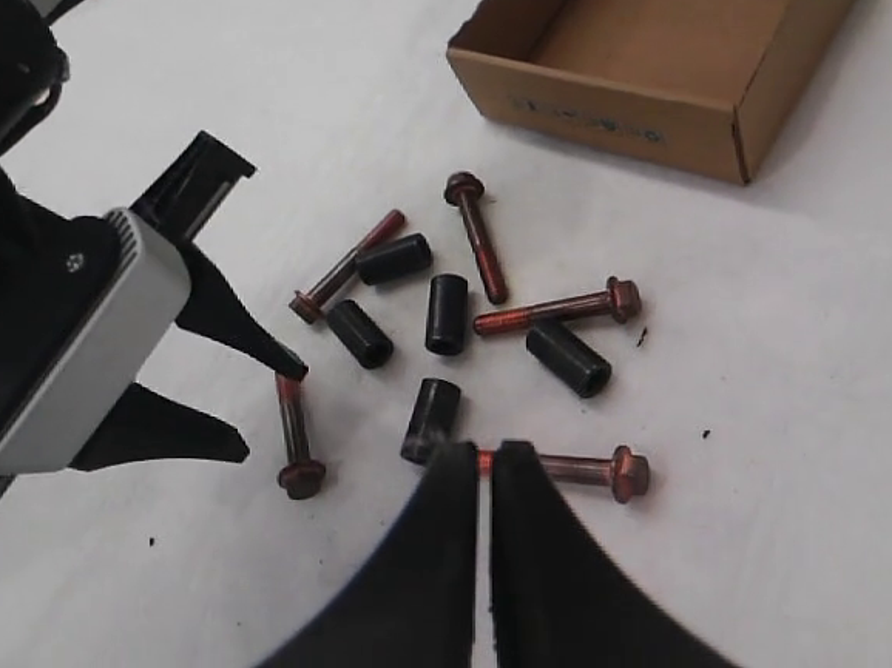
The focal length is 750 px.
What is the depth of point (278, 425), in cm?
35.6
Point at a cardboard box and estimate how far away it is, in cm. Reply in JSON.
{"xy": [659, 43], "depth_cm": 38.2}
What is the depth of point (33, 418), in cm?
20.6
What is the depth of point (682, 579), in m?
0.256
